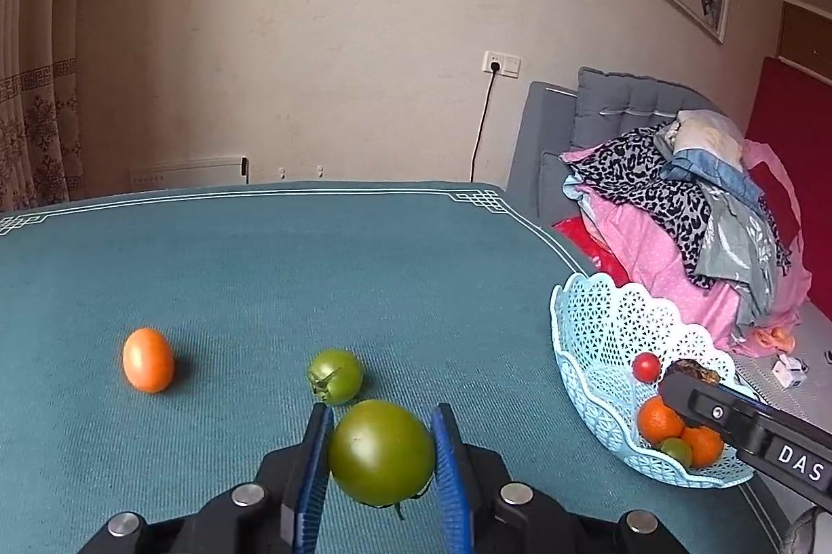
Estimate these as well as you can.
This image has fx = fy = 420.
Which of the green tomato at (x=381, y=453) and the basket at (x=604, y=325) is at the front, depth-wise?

The green tomato.

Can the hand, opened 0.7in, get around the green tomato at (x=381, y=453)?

Nope.

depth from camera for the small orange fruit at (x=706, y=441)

21.6cm.

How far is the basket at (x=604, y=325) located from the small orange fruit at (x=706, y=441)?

14.5cm.

